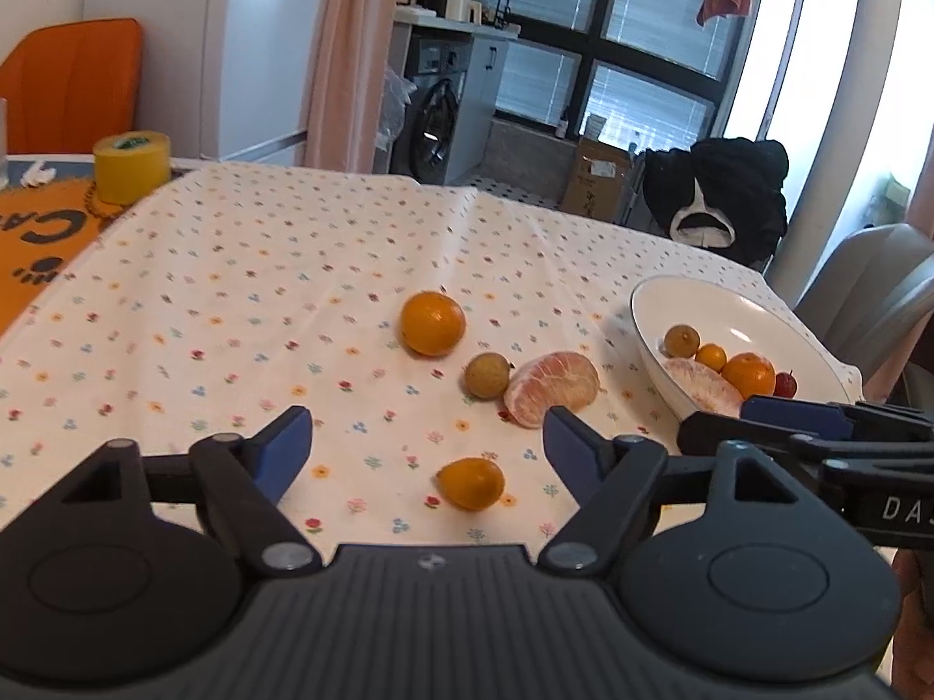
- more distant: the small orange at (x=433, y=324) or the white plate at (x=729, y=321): The white plate.
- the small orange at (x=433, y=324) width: 38 millimetres.
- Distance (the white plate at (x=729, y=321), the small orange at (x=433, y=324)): 267 millimetres.
